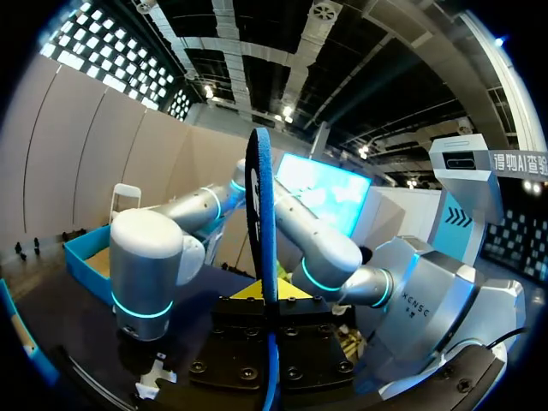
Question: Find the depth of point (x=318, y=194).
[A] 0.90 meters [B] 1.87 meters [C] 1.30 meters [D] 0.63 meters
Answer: B

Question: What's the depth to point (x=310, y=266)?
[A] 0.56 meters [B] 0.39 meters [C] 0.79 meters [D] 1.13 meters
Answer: B

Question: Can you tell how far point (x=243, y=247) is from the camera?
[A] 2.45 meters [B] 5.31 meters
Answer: A

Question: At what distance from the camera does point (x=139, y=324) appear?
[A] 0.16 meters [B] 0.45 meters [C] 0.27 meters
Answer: A

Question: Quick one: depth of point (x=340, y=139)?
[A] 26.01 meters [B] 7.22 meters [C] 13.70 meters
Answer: B

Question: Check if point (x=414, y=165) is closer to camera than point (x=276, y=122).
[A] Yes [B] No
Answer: A

